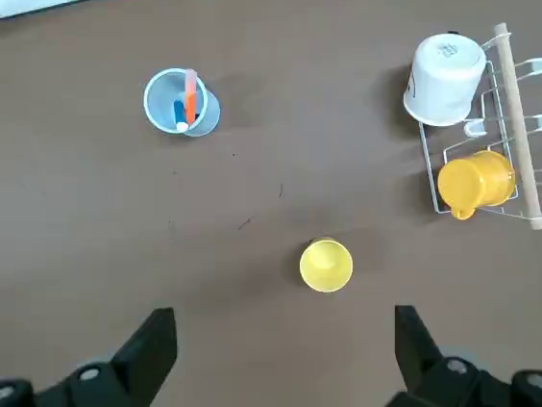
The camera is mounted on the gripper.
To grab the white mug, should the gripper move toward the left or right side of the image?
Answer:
right
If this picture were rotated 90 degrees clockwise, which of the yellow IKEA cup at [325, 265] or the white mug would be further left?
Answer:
the yellow IKEA cup
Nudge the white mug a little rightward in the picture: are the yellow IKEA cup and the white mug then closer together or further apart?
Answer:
further apart
